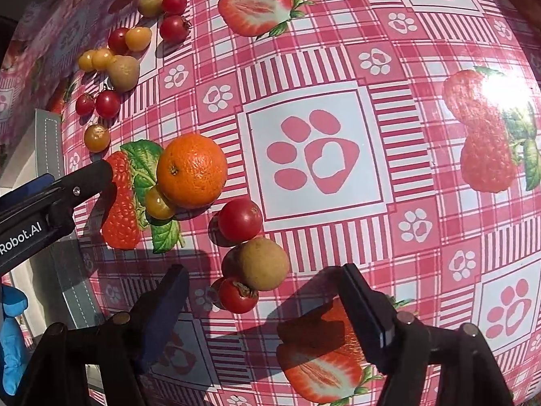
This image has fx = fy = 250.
Query: To carry the red cherry tomato at pixel (x=240, y=218) over to the larger cherry tomato at pixel (x=117, y=43), should the arm head toward the left side of the frame?
A) no
B) yes
Result: B)
Query: If the column index for the red cherry tomato at pixel (x=240, y=218) were accidentally copied from the larger cherry tomato at pixel (x=117, y=43), would it be too small or too large, with columns numbered left to right?
A) too large
B) too small
Result: B)
